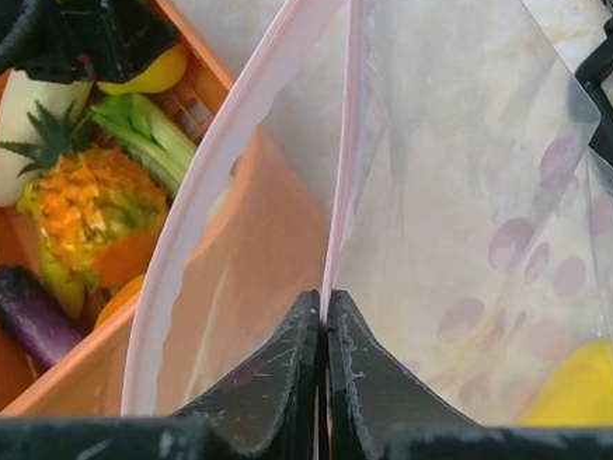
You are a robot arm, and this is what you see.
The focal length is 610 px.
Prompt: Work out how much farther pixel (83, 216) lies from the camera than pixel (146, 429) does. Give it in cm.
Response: 40.6 cm

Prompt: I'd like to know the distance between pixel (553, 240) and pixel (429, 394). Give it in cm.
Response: 28.6 cm

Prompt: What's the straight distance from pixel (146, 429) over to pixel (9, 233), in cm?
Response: 60.1 cm

